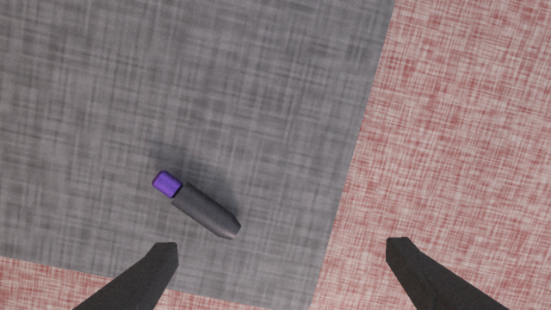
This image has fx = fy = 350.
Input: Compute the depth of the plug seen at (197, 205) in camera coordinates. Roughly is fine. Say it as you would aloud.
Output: seventeen centimetres
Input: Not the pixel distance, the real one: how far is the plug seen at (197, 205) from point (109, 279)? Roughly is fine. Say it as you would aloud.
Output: eight centimetres
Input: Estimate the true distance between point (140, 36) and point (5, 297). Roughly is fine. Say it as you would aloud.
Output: seventeen centimetres
